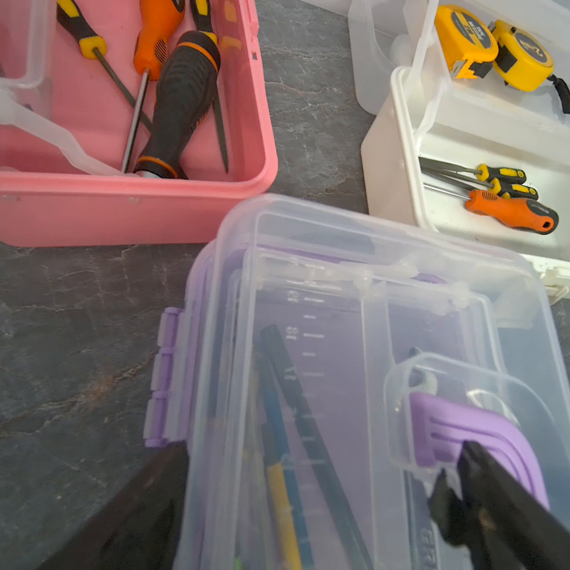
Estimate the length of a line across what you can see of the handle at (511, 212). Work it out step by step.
True size ≈ 10.0 cm
Opposite edges: (464, 203), (558, 221)
Size in pixels = sqrt((558 - 464)^2 + (221 - 203)^2) = 96 px
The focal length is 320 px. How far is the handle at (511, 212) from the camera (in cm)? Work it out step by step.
Distance = focal length * true size / size in pixels = 320 * 10.0 / 96 = 33.3 cm
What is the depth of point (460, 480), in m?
0.10
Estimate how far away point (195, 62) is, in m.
0.22
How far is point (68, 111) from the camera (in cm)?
21.4
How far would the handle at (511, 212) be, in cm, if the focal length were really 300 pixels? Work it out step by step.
Distance = focal length * true size / size in pixels = 300 * 10.0 / 96 = 31.2 cm
